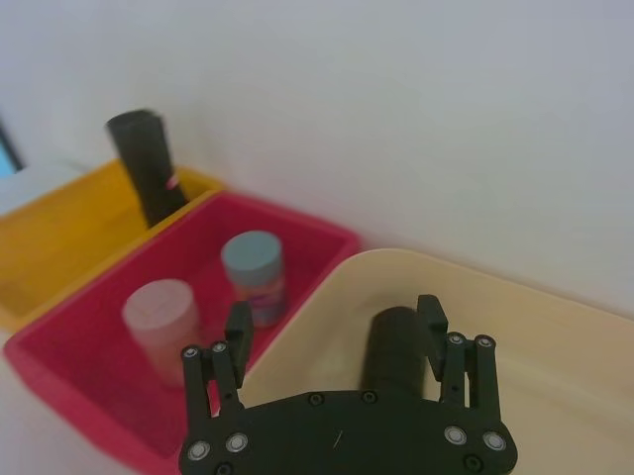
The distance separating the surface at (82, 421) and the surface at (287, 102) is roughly 27.8 cm.
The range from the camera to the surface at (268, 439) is 10.3 cm.
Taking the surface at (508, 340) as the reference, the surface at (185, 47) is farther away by 5.0 cm.
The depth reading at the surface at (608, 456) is 25.5 cm.
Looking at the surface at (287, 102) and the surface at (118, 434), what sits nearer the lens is the surface at (118, 434).
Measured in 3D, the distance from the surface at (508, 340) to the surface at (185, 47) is 38.9 cm.
